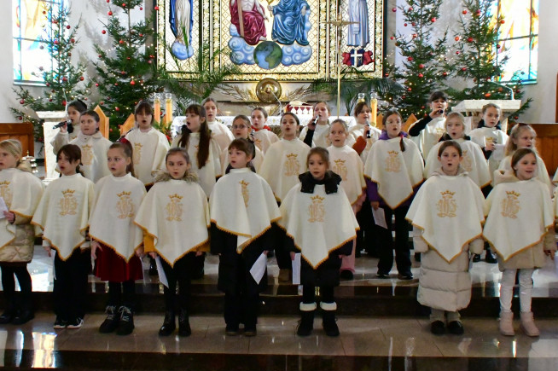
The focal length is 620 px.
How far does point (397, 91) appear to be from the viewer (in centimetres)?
1278

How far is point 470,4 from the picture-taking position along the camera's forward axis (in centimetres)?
1230

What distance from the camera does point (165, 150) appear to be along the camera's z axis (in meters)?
5.42

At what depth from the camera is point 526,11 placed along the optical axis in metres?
12.5

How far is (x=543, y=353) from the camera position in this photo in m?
3.99

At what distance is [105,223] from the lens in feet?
13.7

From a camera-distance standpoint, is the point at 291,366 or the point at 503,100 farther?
the point at 503,100

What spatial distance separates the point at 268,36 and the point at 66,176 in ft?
32.9

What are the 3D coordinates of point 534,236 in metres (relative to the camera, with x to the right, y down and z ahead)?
(1.70, 0.34, 4.21)

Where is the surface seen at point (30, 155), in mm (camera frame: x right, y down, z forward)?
(-4855, -583, 11781)

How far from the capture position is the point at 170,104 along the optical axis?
8.95 meters

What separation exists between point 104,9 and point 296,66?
4.29 metres

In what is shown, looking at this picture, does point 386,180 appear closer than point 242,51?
Yes

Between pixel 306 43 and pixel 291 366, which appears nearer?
pixel 291 366

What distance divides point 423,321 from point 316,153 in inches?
59.7

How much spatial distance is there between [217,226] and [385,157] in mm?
1880

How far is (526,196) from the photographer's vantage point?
429 centimetres

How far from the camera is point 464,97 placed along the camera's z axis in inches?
465

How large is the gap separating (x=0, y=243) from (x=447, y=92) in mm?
9619

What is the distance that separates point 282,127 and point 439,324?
215cm

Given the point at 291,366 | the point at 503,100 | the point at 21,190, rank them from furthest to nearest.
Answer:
the point at 503,100, the point at 21,190, the point at 291,366

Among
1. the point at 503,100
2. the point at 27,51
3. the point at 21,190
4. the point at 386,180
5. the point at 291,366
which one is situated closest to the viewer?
the point at 291,366

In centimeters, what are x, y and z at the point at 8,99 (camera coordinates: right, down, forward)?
(-529, -168, 1175)
